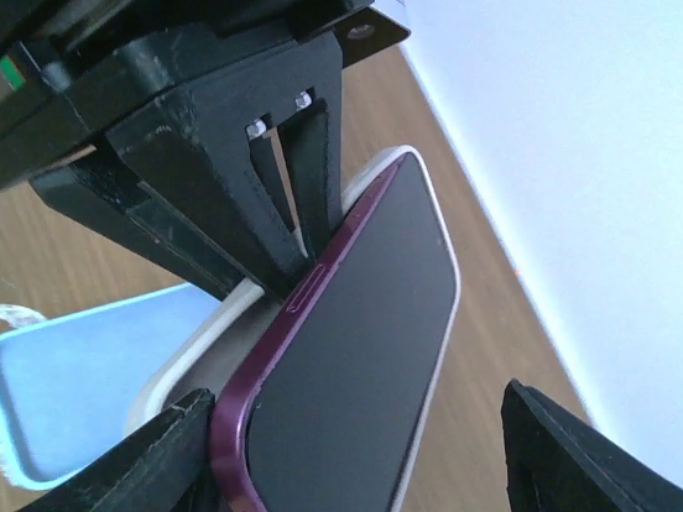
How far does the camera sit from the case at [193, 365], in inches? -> 3.8 inches.
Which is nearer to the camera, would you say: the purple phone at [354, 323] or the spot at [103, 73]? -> The spot at [103, 73].
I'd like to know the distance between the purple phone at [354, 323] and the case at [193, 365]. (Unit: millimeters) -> 42 millimeters.
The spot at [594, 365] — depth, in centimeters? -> 49.6 centimeters.
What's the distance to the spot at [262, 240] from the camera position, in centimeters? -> 10.5 centimeters.
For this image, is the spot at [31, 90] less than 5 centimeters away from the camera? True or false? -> False.
